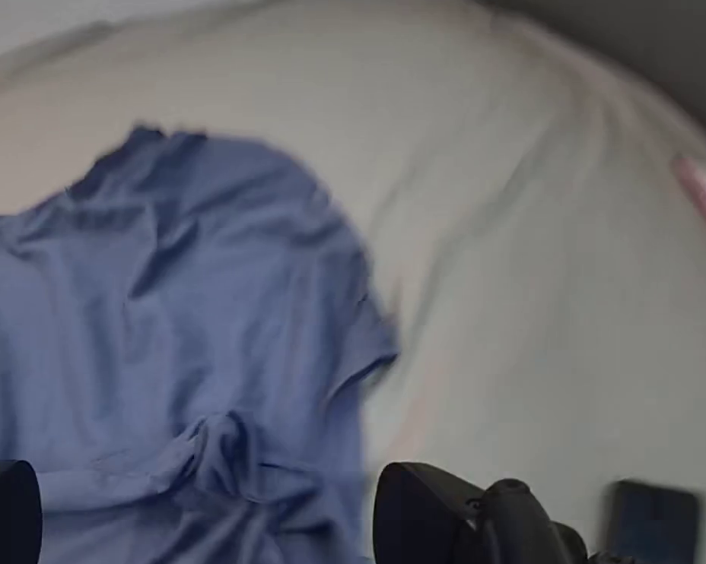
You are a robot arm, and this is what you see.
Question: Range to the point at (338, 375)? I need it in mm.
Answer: Approximately 237 millimeters.

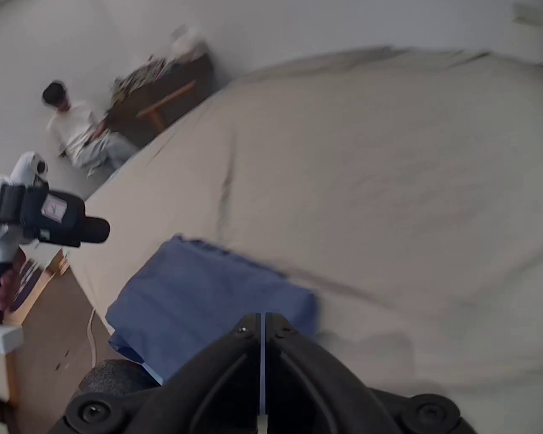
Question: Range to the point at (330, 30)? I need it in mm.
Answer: Approximately 1019 millimeters.

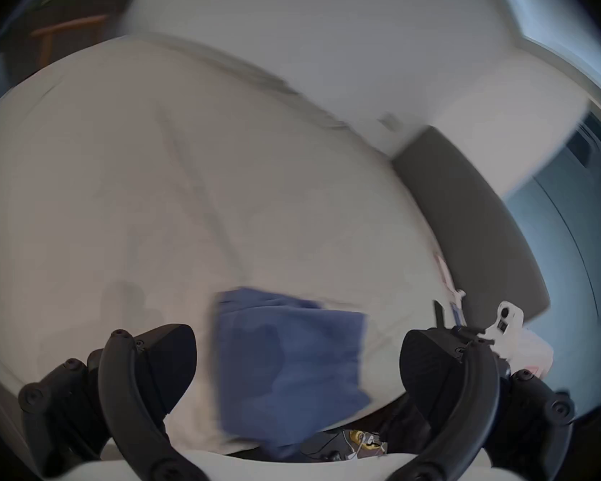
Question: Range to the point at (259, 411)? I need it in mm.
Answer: Approximately 167 millimeters.

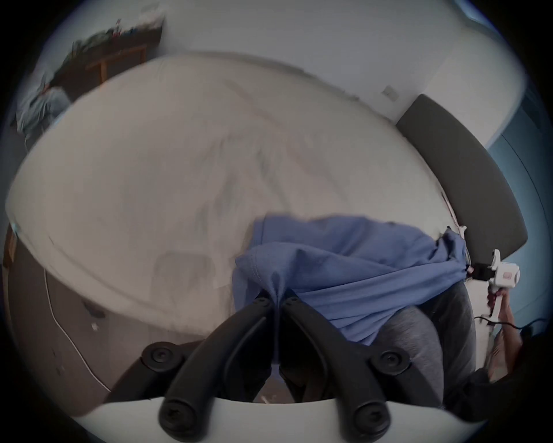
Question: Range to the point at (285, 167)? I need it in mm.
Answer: Approximately 222 millimeters.

